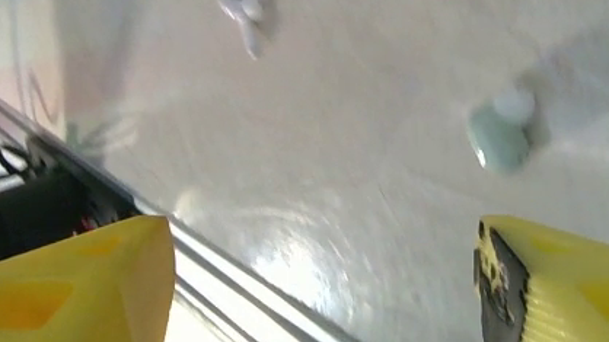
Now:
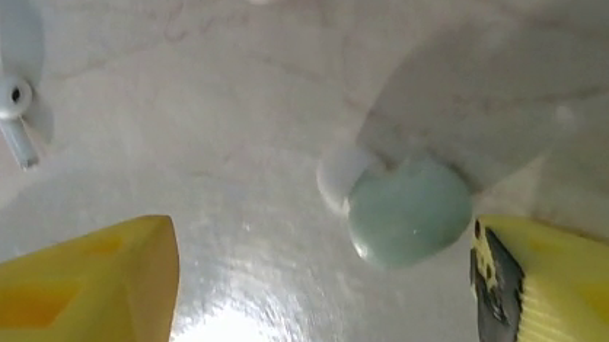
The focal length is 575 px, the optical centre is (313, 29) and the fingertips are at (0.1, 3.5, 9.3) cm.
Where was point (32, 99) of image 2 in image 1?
[270, 8]
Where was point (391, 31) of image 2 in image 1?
out of view
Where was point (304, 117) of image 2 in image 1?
[476, 40]
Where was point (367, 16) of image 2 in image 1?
out of view
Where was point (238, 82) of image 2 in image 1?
[436, 12]
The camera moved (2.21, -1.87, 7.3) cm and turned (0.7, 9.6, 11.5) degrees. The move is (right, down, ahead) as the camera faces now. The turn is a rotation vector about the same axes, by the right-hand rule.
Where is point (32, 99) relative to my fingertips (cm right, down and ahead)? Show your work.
Match in image 1: (270, 8)
Lens distortion: small
Without the rotation = (270, 8) rotated by (-0.7, -9.6, -11.5) degrees = (169, 34)
Shift in x = 169 - 32 = 137 px
Pixels from centre = 169 - 313 = -144 px
Depth = (focal length * move right - pixels from centre * move ahead) / shift = (575 * 2.21 - (-144) * 7.3) / 137 = (1270.75 - (-1051.2)) / 137 = 2321.95 / 137 = 16.9 cm
Right of the camera = (x - centre x) * depth / focal length = (32 - 313) * 16.9 / 575 = -8.3 cm
Down from the camera = (y - centre y) * depth / focal length = (99 - 29) * 16.9 / 575 = 2.1 cm
Offset = (right, down, depth) - fingertips = (-8.3, 2.1, 16.9) - (0.1, 3.5, 9.3) = (-8.4, -1.4, 7.6) cm
Between the fingers? no
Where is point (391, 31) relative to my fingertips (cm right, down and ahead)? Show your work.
Match in image 1: out of view, so can't triangulate
Depth by eye ≈ 9.3 cm
Right of the camera = (x - centre x) * depth / focal length = (391 - 313) * 9.3 / 575 = 1.3 cm
Down from the camera = (y - centre y) * depth / focal length = (31 - 29) * 9.3 / 575 = 0.0 cm
Offset = (right, down, depth) - fingertips = (1.3, 0.0, 9.3) - (0.1, 3.5, 9.3) = (1.2, -3.5, 0.0) cm
Between the fingers? no
